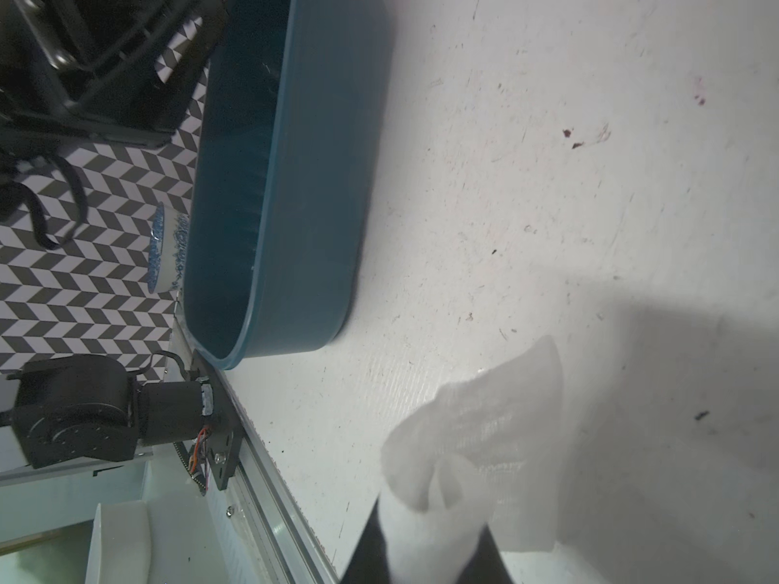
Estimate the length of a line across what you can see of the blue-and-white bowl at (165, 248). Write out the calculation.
True span ~ 10.3 cm
Edge pixels: (163, 292), (172, 208)
Span in the image = sqrt((172 - 163)**2 + (292 - 208)**2) = 84 px
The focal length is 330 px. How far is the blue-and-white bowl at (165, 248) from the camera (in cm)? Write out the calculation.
Distance from the camera = focal length * true span / span in the image = 330 * 10.3 / 84 = 40.5 cm
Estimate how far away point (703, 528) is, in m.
0.086
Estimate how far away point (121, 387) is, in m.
0.308
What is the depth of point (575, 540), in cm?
10.7
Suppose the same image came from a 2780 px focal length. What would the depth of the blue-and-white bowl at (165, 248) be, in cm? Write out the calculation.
Distance from the camera = focal length * true span / span in the image = 2780 * 10.3 / 84 = 340.9 cm
